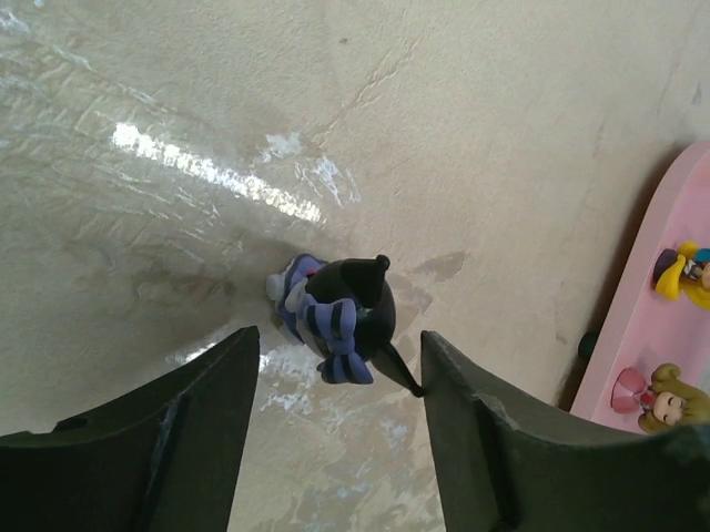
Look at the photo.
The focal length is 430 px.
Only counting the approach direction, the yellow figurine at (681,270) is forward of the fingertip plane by 10.1cm.
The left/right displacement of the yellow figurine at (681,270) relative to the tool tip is 21.5cm right.
